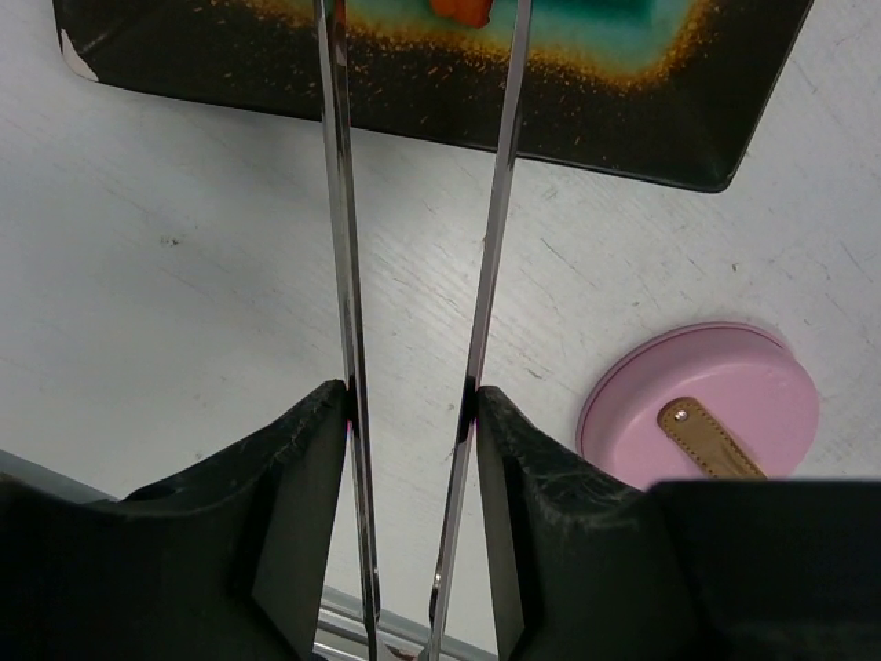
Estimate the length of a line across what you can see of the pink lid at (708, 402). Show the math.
Physical size ≈ 10.1 cm
Edge pixels: (583, 414), (816, 393)
Size in pixels = √((816 - 583)² + (414 - 393)²) = 234 px
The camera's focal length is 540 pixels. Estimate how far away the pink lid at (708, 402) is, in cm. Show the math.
Depth = focal length · physical size / size in pixels = 540 · 10.1 / 234 = 23.3 cm
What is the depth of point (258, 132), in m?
0.18
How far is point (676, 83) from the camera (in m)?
0.17
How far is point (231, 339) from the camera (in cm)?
22.3
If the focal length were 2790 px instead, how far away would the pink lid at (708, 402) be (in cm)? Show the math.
Depth = focal length · physical size / size in pixels = 2790 · 10.1 / 234 = 120.4 cm
